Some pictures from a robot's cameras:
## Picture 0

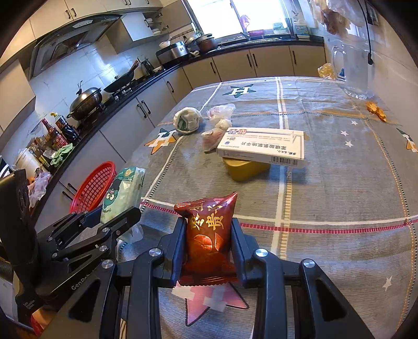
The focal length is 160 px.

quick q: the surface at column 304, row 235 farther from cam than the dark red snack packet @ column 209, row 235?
yes
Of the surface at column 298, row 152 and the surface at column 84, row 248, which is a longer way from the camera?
surface at column 298, row 152
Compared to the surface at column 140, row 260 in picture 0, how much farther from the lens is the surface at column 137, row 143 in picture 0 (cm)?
99
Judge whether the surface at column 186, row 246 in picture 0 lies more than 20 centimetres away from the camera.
no
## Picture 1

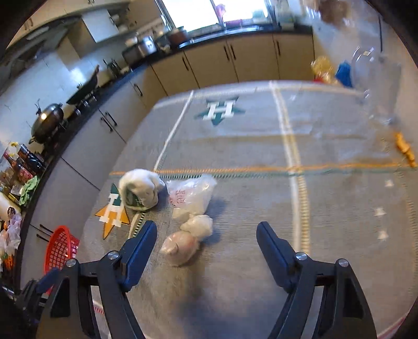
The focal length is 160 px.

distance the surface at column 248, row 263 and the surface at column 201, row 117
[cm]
27
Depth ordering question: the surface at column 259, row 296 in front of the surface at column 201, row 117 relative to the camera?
yes
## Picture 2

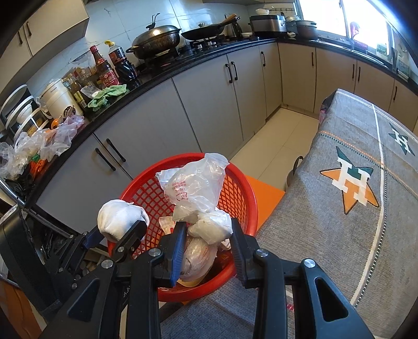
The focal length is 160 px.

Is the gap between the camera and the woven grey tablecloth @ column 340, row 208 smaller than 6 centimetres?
no
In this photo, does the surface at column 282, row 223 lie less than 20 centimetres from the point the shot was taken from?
yes
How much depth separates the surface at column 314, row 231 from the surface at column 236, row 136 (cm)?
98
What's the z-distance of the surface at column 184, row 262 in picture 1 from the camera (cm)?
15
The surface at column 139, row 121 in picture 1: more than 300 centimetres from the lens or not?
no
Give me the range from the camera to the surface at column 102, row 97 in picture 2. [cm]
49
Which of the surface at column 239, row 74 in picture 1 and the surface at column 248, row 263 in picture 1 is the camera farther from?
surface at column 239, row 74 in picture 1
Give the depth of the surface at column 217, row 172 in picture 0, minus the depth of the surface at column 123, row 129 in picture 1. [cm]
-75
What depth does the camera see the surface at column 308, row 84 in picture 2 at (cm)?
102
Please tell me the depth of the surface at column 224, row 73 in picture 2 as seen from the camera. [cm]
75
